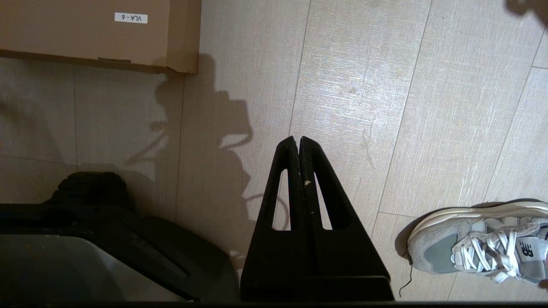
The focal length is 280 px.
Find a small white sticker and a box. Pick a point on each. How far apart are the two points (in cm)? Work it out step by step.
Small white sticker: at (124, 17), depth ≈ 34.3 cm
Box: at (130, 34), depth ≈ 34.6 cm
Difference across the image ≈ 2.1 cm
Depth difference = 34.6 - 34.3 = 0.3 cm
Total distance = sqrt(difference across the image^2 + depth difference^2) = sqrt(2.1^2 + 0.3^2) = 2.1 cm
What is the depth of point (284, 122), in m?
0.540
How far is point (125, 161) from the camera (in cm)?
54.9
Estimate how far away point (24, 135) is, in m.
0.526
